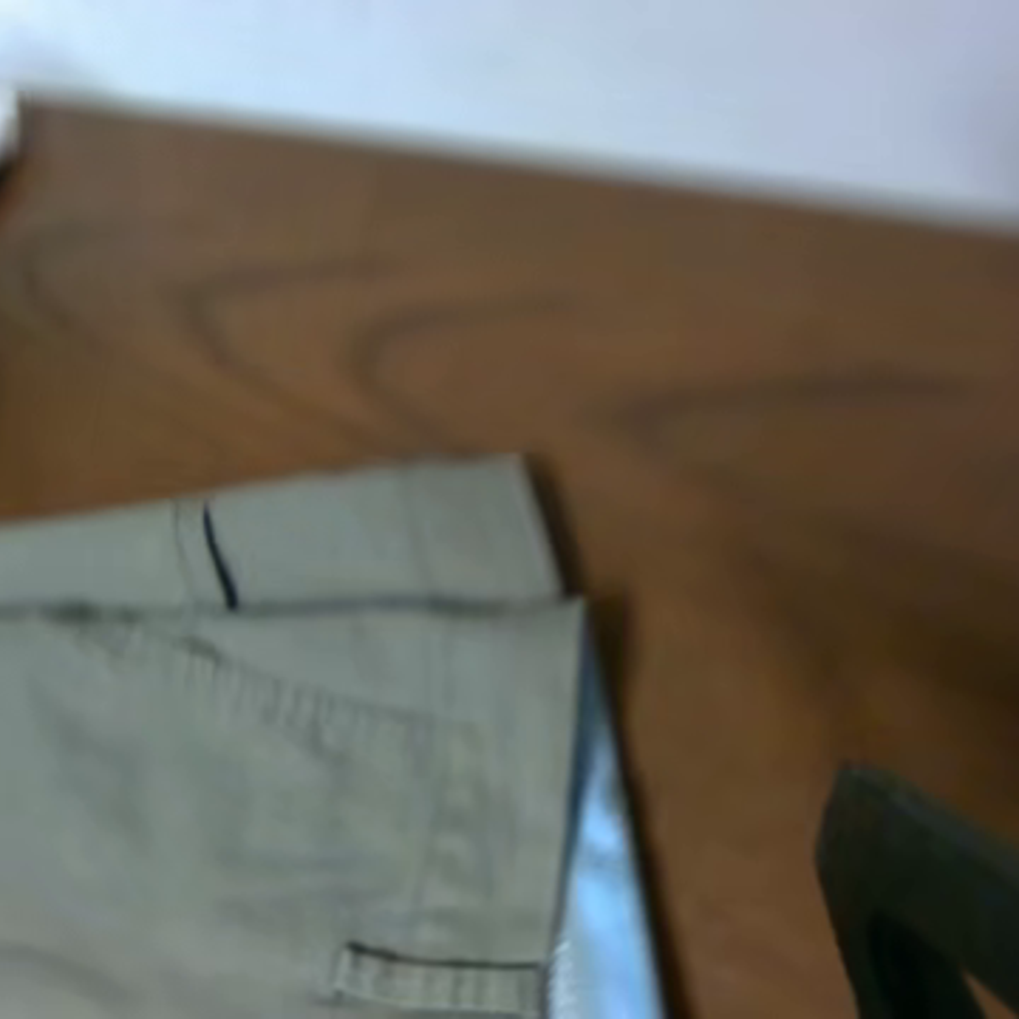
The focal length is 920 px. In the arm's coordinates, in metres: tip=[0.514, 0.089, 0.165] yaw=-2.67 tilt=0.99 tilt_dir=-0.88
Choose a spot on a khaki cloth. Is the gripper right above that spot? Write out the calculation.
Khaki cloth: at (236, 683)
Going straight down, the gripper lands at: (592, 960)
Gap right in the image ≈ -0.102 m
Gap up in the image ≈ 0.080 m
Image right, in the arm's axes = (cos(yaw), sin(yaw)) = (cos(-2.67), sin(-2.67)) = (-0.891, -0.454)
Image up, in the arm's axes = (-sin(yaw), cos(yaw)) = (0.454, -0.891)
Move = gap right × image right + gap up × image up = -0.102 × (-0.891, -0.454) + 0.080 × (0.454, -0.891) = (0.127, -0.025) m
Goal = tip + move = (0.514, 0.089) + (0.127, -0.025) = (0.641, 0.064) m
Distance to move = √(0.127² + (-0.025)²) = 0.129 m
Lined up (within 0.02 m)? 0.129 ≥ 0.02, so no
